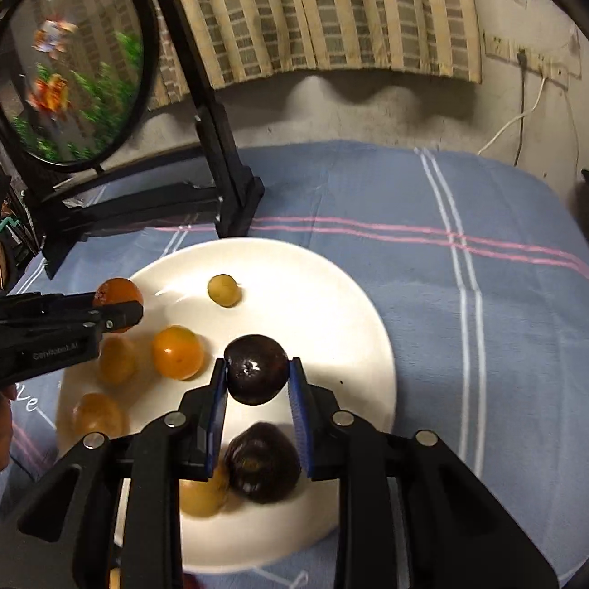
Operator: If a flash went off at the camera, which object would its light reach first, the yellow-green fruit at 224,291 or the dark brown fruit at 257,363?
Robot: the dark brown fruit
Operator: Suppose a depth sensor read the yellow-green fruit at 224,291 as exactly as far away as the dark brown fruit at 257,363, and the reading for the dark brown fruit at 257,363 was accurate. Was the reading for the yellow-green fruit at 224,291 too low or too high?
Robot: too low
